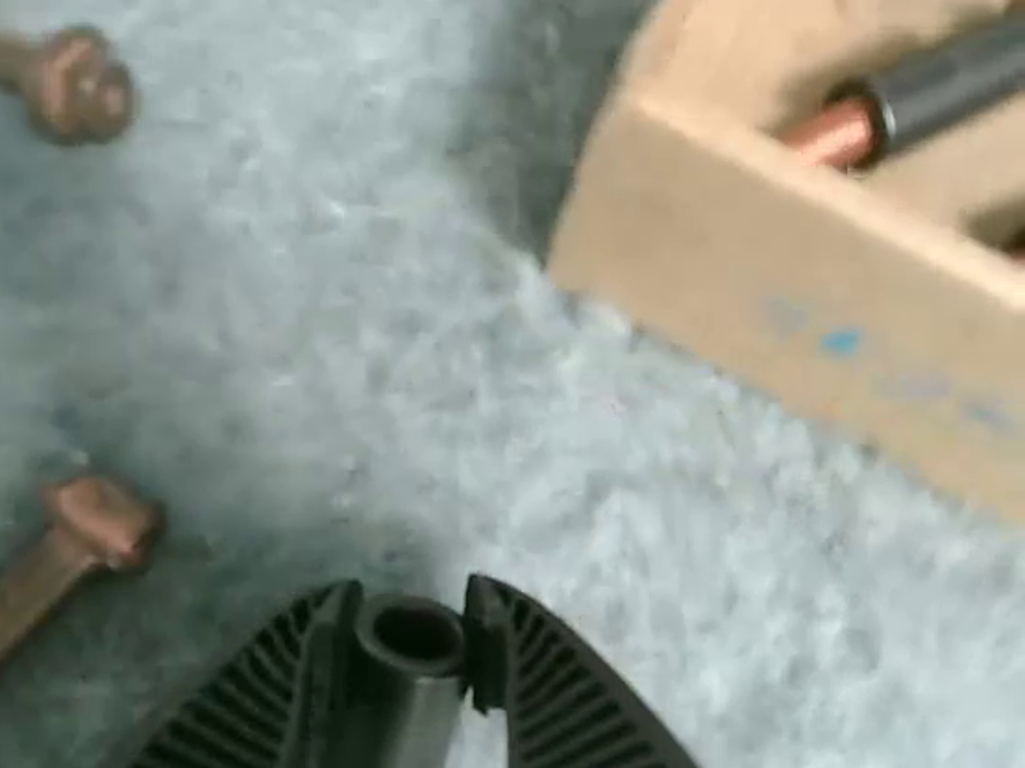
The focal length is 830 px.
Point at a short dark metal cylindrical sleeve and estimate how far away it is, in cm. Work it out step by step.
Position in the image: (382, 767)
Opposite edges: (336, 713), (450, 743)
Span in pixels = sqrt((450 - 336)**2 + (743 - 713)**2) = 118 px
Physical span ~ 1.6 cm
Depth = focal length * physical span / span in pixels = 830 * 1.6 / 118 = 11.3 cm
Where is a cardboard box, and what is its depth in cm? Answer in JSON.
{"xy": [853, 295], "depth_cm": 11.3}
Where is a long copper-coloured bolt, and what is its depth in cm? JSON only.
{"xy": [102, 528], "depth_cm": 12.0}
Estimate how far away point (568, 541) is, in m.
0.138
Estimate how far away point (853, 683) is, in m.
0.136
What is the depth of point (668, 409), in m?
0.146
